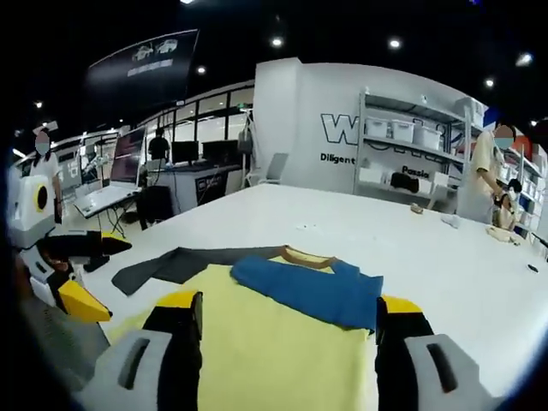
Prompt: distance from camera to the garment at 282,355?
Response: 185 mm

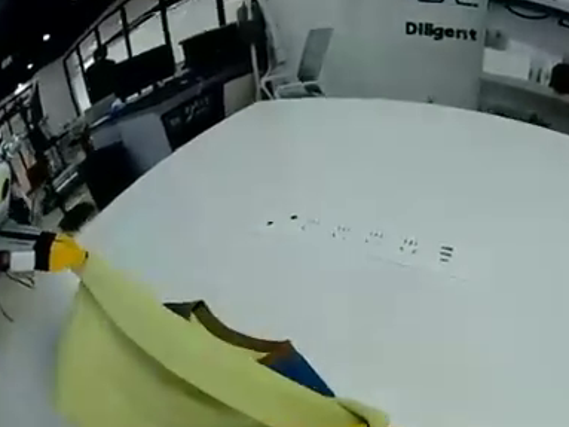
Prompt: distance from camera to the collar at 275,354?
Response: 250 mm

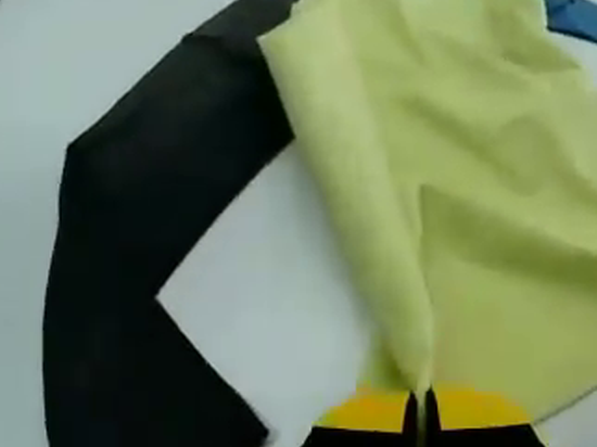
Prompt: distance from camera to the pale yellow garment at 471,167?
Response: 171 mm

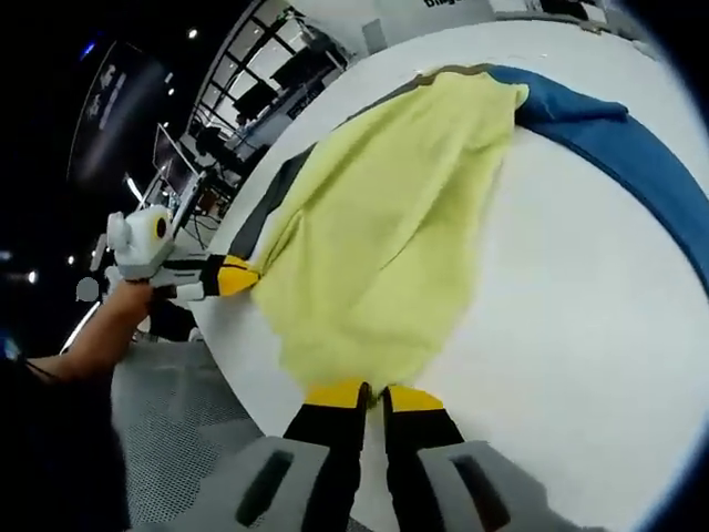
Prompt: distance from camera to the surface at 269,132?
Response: 1831 mm

